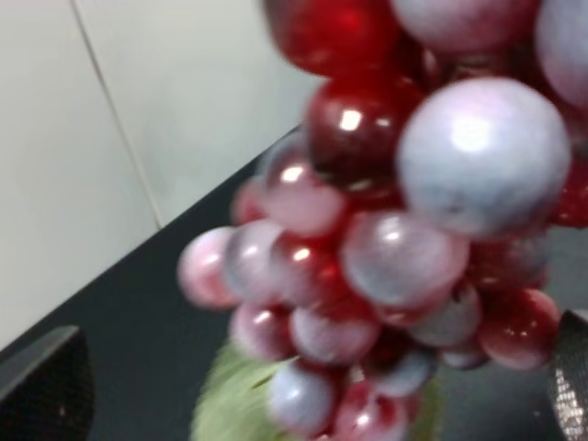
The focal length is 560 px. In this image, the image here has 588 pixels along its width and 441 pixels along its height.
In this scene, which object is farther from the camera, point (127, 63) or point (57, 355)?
point (127, 63)

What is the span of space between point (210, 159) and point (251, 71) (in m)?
0.100

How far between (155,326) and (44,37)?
22.9 centimetres

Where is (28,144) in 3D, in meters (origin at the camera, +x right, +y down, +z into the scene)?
(-0.204, -0.060, 0.424)

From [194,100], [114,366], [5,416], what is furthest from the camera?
[194,100]

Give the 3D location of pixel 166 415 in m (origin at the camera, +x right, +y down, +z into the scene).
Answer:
(-0.089, 0.129, 0.378)

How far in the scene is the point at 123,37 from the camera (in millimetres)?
454

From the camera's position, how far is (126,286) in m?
0.481

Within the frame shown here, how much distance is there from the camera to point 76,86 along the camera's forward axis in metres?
0.436

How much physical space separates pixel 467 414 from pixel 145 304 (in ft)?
0.879

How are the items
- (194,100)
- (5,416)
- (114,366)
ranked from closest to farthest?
1. (5,416)
2. (114,366)
3. (194,100)

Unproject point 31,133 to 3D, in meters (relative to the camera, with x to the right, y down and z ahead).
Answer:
(-0.201, -0.068, 0.423)

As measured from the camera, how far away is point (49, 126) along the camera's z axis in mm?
431

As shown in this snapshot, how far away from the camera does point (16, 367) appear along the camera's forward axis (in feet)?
0.288

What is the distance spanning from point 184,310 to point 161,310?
20mm

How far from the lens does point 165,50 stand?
0.489 meters

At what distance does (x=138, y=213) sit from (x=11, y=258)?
0.116 metres

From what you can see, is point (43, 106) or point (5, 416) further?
point (43, 106)

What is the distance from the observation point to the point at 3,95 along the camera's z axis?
1.307 ft

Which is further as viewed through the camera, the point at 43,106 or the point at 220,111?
the point at 220,111

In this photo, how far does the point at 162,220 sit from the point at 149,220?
0.66 inches

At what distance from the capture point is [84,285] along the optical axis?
1.663 ft

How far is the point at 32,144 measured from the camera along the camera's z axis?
1.398ft
